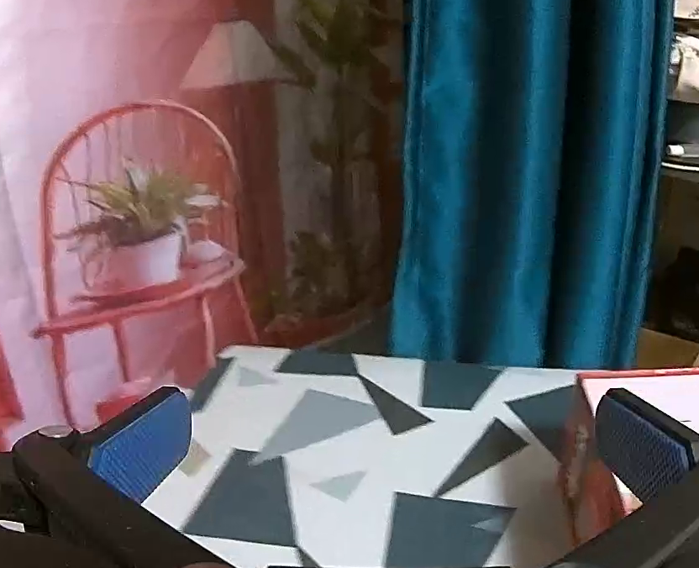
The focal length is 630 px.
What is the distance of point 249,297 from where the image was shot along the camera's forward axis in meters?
1.335

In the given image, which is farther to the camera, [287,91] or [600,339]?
[287,91]

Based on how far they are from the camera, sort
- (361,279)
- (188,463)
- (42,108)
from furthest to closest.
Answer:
(361,279)
(42,108)
(188,463)

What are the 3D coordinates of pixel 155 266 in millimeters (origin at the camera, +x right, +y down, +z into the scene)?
(-363, -29, 1143)

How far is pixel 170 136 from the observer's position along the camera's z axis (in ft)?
3.577

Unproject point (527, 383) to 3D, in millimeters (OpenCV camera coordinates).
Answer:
(226, 129, 779)

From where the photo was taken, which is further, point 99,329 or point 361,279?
point 361,279

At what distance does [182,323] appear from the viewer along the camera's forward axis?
3.998 feet

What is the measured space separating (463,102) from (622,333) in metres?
0.511

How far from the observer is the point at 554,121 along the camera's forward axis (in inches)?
27.25

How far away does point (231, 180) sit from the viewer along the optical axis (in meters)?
1.217

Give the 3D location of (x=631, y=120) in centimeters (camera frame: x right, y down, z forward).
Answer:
(35.1, -20.2, 71.2)

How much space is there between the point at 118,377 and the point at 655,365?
3.414 ft

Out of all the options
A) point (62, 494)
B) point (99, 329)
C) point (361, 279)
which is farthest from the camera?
point (361, 279)

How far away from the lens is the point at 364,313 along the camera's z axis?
1.592 metres

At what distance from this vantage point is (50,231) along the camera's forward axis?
975mm

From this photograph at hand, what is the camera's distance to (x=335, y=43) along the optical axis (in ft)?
4.318

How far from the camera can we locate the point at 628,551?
2.49 inches

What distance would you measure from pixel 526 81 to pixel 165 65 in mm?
674

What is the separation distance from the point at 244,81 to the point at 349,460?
80.3cm

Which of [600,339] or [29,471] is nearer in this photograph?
[29,471]

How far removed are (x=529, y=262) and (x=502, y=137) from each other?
0.166 metres

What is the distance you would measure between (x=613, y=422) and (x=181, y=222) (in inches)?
43.85
